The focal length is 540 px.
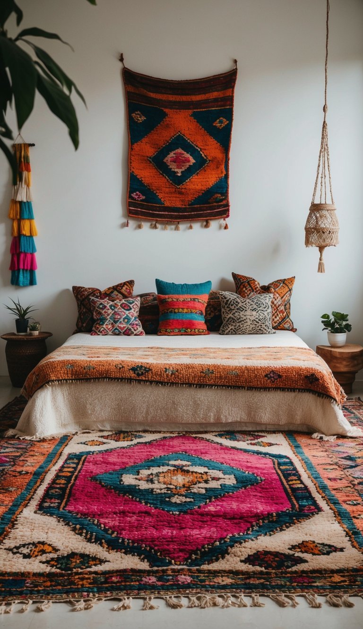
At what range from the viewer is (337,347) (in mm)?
4434

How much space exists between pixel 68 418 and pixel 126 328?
1237 mm

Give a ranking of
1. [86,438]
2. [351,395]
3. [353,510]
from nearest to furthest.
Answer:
[353,510], [86,438], [351,395]

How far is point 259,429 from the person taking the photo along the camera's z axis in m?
3.30

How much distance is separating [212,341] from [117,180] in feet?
5.92

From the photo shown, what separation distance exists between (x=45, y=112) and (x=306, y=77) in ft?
7.63

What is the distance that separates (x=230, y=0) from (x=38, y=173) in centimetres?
224

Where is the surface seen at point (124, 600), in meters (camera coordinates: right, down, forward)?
(-0.17, 0.86, 1.63)

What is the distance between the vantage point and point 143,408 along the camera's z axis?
324cm

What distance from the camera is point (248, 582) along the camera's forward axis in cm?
170

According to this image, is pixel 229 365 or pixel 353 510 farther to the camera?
pixel 229 365

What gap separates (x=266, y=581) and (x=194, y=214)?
11.8 ft

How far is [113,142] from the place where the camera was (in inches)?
190

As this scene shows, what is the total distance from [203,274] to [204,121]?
53.8 inches

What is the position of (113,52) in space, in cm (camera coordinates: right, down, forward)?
(-60, -229, 473)

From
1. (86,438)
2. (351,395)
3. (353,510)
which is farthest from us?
(351,395)

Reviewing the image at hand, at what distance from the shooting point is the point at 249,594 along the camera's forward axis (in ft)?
5.41

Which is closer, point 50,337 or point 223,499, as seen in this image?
point 223,499

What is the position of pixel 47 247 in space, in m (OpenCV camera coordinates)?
(-1.20, -0.60, 4.87)

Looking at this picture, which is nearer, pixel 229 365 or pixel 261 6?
pixel 229 365

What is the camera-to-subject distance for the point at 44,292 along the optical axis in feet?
16.1

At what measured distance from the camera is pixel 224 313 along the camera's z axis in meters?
4.47

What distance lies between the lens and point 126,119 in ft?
15.8
